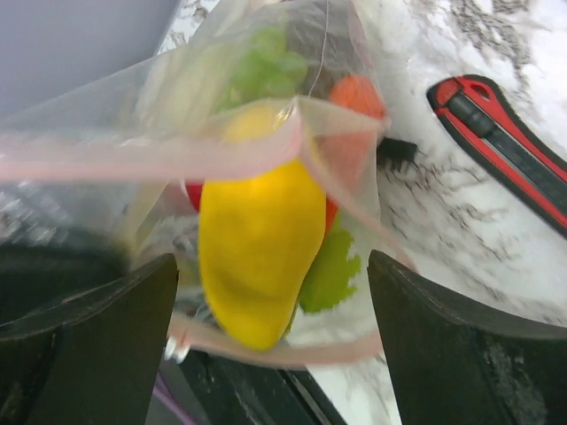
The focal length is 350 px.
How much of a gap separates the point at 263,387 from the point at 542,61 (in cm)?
36.1

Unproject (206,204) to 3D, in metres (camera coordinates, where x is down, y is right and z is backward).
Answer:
(-0.004, -0.037, -0.164)

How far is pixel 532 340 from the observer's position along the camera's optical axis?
49 mm

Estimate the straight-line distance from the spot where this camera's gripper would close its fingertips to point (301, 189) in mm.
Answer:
34

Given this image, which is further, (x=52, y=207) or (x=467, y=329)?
(x=52, y=207)

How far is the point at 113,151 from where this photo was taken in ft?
0.296

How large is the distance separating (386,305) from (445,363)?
0.044 m

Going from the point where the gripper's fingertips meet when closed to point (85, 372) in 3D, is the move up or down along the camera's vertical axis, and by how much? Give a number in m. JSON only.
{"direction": "down", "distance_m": 0.017}

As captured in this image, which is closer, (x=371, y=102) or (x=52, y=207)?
(x=52, y=207)

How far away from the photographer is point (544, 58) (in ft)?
0.727

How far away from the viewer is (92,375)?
83mm

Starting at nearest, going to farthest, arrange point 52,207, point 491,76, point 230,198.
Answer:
point 52,207 < point 230,198 < point 491,76

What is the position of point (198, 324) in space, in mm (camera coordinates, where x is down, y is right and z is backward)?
(60, -48, -188)

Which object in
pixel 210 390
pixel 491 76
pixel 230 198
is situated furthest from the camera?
pixel 210 390

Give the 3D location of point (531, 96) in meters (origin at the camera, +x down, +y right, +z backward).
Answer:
(-0.077, 0.161, -0.226)

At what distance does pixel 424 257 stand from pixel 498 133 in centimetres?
10.0

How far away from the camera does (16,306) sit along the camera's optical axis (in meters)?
0.115

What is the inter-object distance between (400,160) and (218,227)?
171 millimetres

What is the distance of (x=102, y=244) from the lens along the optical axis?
114 mm

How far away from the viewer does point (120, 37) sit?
18.20 inches

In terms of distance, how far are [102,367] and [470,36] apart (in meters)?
0.290

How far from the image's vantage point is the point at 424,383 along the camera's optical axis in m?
0.089

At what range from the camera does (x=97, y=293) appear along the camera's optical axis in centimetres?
9.9

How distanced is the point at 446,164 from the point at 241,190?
6.88 inches

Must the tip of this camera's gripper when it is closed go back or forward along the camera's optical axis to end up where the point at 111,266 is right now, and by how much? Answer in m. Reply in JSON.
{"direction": "back", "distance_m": 0.035}

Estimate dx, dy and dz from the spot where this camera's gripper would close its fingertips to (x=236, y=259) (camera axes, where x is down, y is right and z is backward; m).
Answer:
(0.002, -0.017, -0.014)
